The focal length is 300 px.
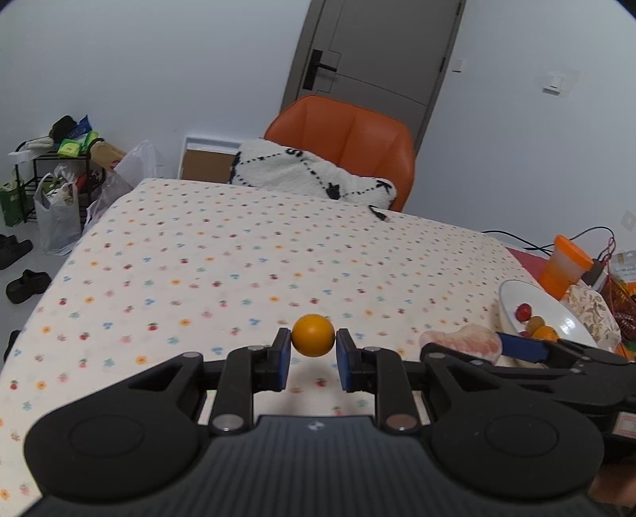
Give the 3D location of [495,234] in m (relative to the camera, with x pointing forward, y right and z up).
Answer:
(1.100, 0.770, 0.135)

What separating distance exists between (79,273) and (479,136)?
1.547 meters

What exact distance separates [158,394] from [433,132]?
185.3 cm

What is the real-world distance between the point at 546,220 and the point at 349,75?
121.3 centimetres

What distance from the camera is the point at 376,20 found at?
117.7cm

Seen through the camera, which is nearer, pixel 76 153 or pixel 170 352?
pixel 170 352

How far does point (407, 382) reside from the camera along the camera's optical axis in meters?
0.080

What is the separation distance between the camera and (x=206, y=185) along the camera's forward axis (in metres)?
0.419

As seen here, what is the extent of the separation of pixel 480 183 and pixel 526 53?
718mm

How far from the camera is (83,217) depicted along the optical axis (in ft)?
4.028

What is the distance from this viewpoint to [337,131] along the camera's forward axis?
2.862 feet

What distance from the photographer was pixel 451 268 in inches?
15.67

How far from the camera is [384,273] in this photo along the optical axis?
0.341 meters

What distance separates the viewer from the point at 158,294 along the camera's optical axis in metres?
0.220

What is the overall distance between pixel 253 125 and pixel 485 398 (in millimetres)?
1645

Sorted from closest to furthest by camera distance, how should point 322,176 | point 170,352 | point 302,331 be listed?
1. point 302,331
2. point 170,352
3. point 322,176

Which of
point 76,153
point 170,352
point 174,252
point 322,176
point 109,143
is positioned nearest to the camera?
point 170,352

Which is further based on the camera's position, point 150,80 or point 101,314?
point 150,80

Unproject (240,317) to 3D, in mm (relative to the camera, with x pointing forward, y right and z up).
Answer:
(229, -60, -41)

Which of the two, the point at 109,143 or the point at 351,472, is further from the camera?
the point at 109,143

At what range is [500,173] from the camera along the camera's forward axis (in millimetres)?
1073

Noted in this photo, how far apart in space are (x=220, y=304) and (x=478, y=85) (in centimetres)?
161.8

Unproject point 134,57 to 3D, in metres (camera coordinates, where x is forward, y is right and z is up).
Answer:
(1.053, -0.960, 1.103)
